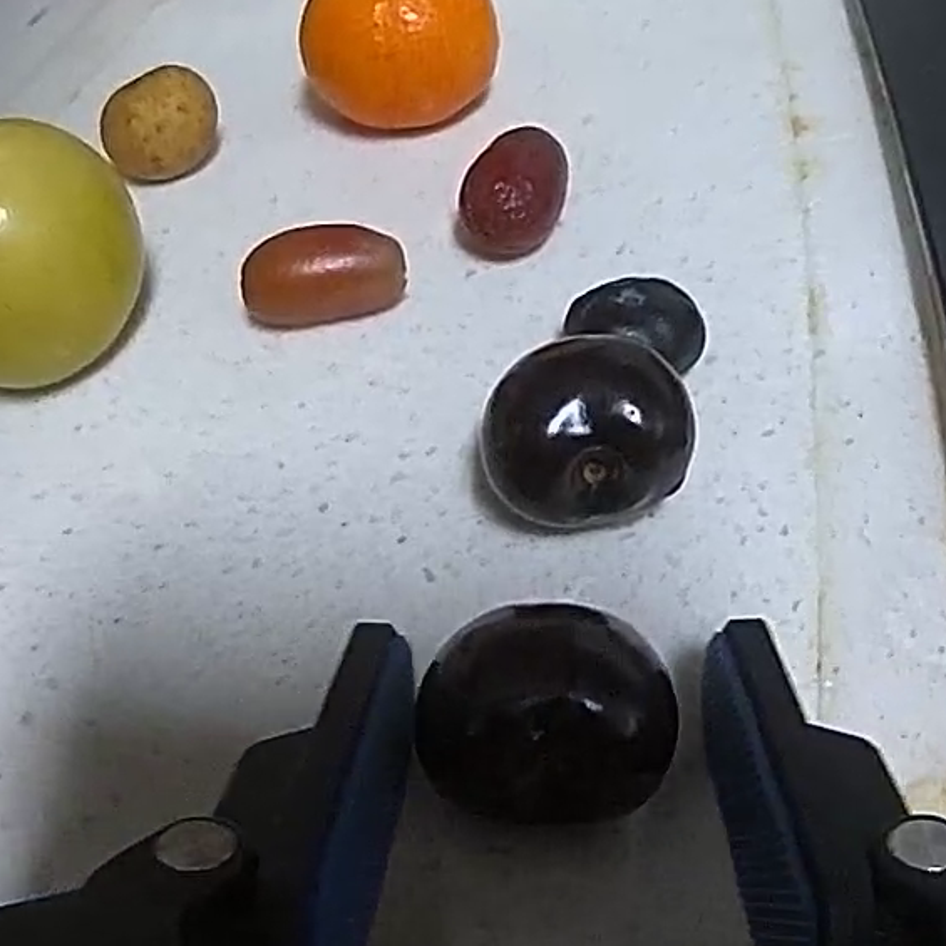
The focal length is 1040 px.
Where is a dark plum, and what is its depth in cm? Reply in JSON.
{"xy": [546, 712], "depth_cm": 10.6}
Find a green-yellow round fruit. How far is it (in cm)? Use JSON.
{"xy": [17, 236], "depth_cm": 15.3}
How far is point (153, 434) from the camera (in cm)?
16.7
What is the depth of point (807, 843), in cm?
8.0
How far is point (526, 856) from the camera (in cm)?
11.5
